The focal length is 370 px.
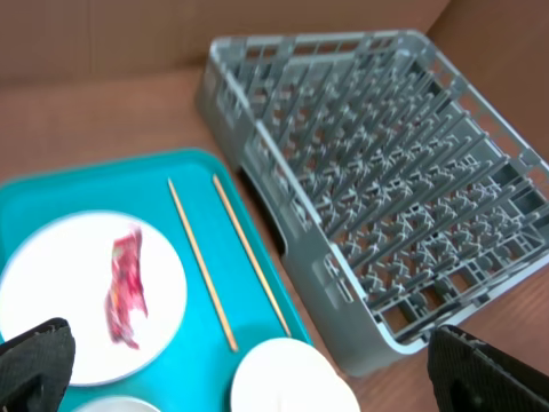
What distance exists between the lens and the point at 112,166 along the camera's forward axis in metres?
0.474

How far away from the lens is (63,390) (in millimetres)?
89

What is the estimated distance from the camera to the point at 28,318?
35.4cm

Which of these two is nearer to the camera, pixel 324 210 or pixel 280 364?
pixel 280 364

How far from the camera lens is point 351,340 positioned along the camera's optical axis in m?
0.426

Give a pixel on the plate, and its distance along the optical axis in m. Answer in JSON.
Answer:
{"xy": [87, 291], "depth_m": 0.394}

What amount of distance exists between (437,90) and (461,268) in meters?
0.383

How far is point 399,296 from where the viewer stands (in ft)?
1.734

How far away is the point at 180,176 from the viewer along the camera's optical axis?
51.8cm

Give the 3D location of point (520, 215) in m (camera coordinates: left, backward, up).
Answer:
(-0.446, -0.697, -0.018)

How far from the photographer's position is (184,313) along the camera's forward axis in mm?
422

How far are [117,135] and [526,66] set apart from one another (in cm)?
84.5

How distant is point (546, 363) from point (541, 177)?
1.036 ft

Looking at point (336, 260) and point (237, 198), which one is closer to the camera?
point (336, 260)

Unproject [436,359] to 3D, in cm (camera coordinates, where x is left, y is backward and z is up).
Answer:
(-4.0, -9.5, -3.8)

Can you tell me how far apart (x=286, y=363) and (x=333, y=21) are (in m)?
0.630

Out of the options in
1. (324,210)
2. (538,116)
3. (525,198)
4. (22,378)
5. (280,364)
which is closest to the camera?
(22,378)

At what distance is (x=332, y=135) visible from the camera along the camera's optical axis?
64.4cm
